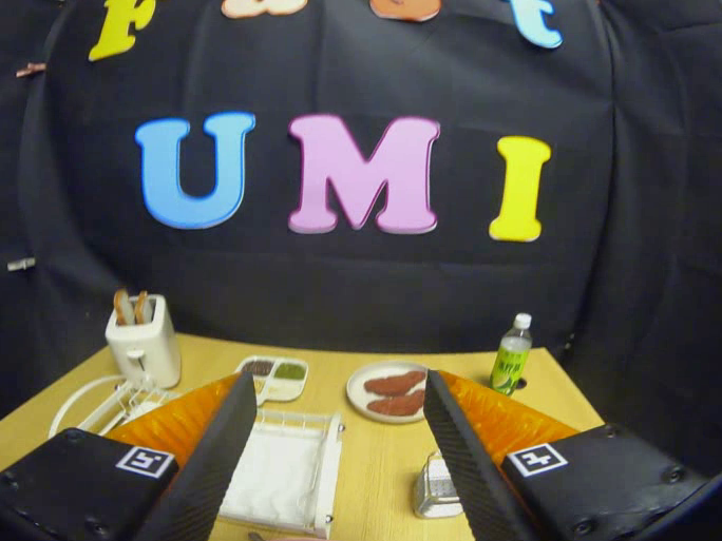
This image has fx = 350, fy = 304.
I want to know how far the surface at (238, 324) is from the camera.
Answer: Roughly 84.7 centimetres from the viewpoint.
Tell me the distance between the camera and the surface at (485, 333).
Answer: Around 90.1 centimetres.
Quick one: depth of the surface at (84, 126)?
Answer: 65.2 centimetres or so.
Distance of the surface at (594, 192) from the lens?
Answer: Approximately 81.0 centimetres.
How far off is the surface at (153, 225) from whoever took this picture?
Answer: About 75.5 centimetres.
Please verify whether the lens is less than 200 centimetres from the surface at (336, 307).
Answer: Yes
